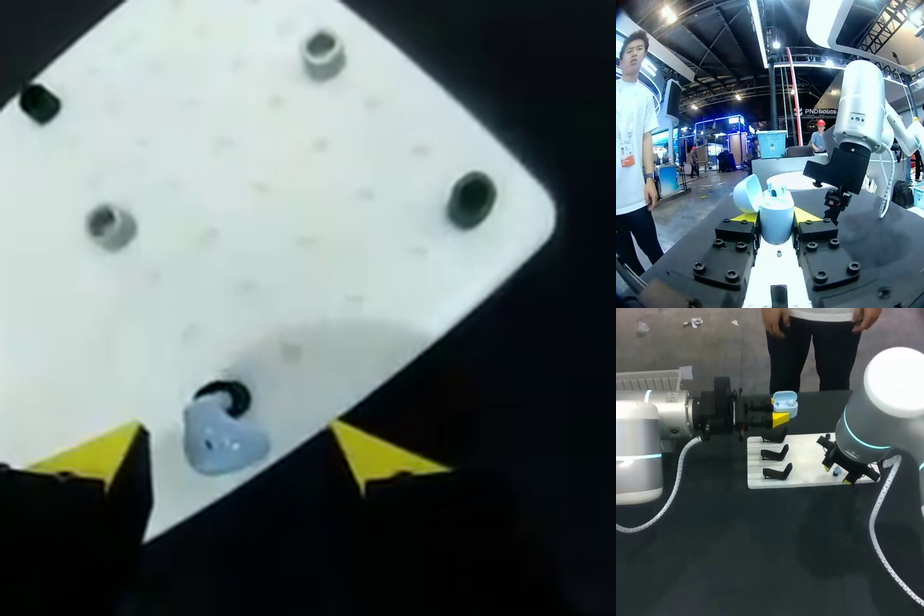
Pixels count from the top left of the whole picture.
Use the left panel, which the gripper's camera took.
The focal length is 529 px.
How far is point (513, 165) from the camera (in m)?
0.129
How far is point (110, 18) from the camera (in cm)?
18.1
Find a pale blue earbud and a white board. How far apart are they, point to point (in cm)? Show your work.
Pale blue earbud: pixel (227, 445), depth ≈ 10.0 cm
White board: pixel (241, 160), depth ≈ 14.9 cm
Offset in the image plane ≈ 6.4 cm
Depth offset = 14.9 - 10.0 = 4.9 cm
Straight-line distance = sqrt(offset in the image plane^2 + depth offset^2) = sqrt(6.4^2 + 4.9^2) = 8.1 cm
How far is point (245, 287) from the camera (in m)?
0.139
